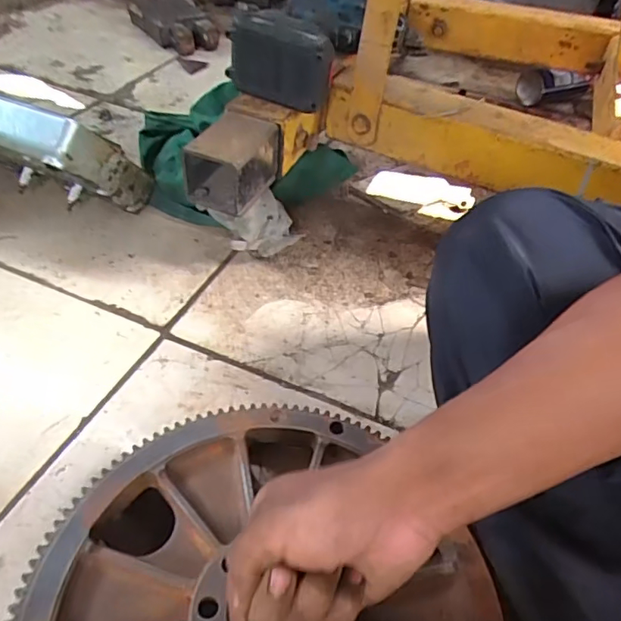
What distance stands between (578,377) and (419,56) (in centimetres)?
94.8

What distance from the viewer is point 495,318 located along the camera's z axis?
37.8 cm

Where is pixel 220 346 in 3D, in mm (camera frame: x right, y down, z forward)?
(-95, 38, 557)

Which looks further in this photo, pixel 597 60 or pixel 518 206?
pixel 597 60

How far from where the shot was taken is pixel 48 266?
1.988 feet

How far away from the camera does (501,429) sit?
286 mm

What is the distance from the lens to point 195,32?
1.019 metres

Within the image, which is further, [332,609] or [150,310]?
[150,310]

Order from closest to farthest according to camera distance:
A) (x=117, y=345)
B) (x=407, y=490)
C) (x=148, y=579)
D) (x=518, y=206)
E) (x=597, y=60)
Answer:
(x=407, y=490), (x=148, y=579), (x=518, y=206), (x=117, y=345), (x=597, y=60)

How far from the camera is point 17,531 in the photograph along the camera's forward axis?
401mm

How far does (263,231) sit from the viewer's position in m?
0.614

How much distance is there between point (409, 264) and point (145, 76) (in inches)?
25.03

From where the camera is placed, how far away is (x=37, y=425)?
46.5cm

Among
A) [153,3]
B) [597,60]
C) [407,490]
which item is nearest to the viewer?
[407,490]

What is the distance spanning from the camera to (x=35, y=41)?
100.4 cm

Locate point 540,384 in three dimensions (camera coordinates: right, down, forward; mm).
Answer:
(130, 42, 298)

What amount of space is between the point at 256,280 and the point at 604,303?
39.6 centimetres

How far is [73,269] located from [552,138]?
1.826ft

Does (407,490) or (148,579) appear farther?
(148,579)

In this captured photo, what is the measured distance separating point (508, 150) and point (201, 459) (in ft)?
1.501

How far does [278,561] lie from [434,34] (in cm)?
88.6

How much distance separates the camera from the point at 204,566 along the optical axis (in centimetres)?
35.7

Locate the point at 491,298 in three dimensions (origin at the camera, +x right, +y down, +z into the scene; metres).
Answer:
(0.131, -0.009, 0.382)
